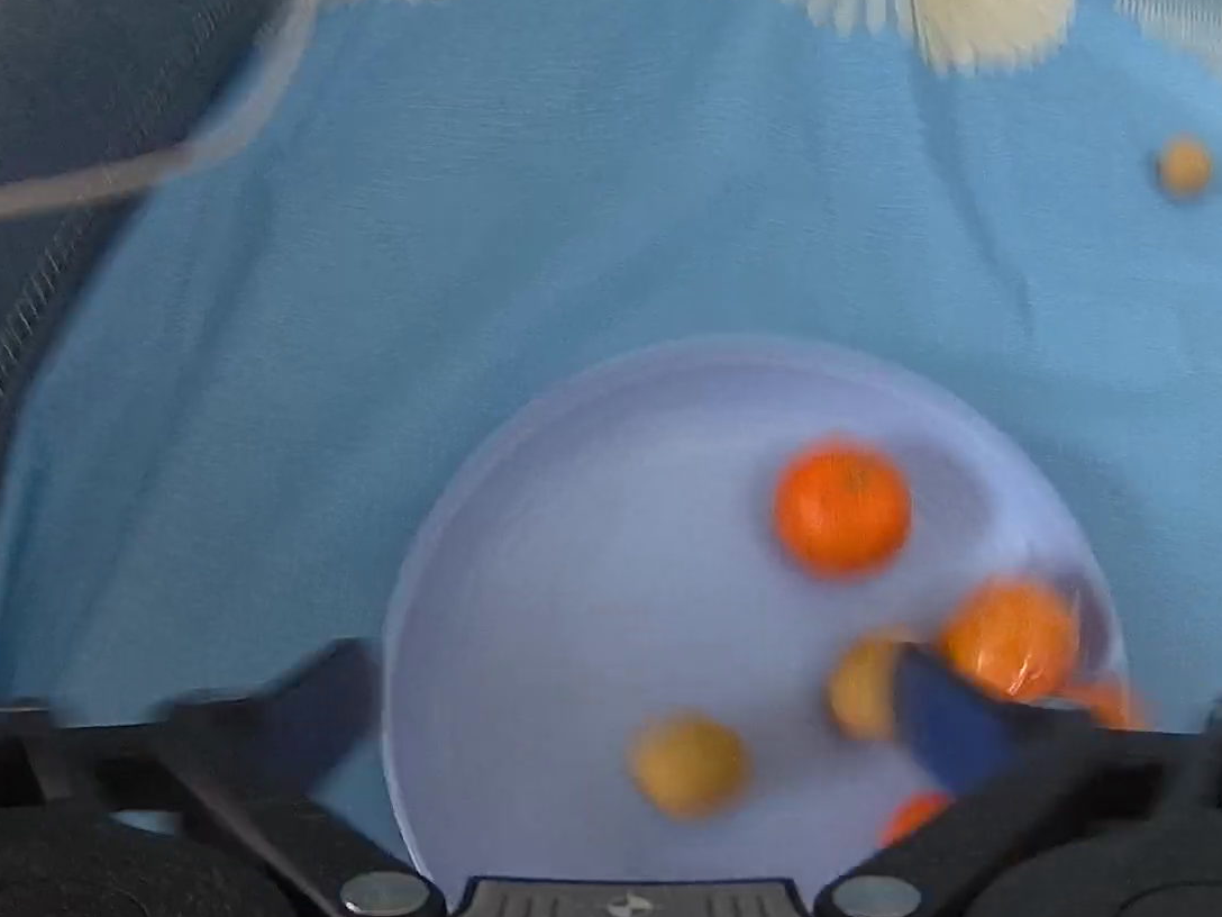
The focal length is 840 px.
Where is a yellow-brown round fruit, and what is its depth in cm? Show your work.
Position in the image: (687, 760)
Endpoints: (638, 785), (743, 744)
Apparent span = √((743 - 638)² + (785 - 744)²) = 113 px
True span ≈ 2.8 cm
Distance from the camera = focal length × true span / apparent span = 840 × 2.8 / 113 = 20.8 cm
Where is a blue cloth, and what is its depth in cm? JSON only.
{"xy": [556, 166], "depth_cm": 30.1}
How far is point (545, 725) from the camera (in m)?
0.20
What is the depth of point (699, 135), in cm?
31.1
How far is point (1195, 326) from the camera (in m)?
0.28
